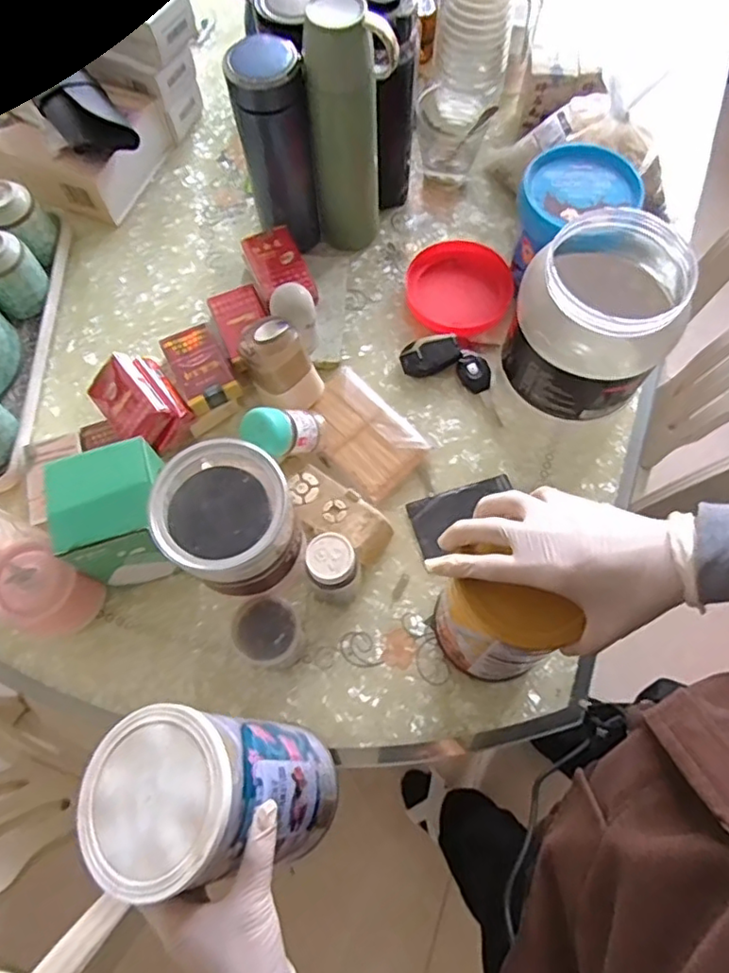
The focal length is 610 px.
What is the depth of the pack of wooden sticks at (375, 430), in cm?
61.8
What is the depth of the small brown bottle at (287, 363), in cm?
59.0
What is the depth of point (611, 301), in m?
0.48
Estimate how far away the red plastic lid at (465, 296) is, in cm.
67.6
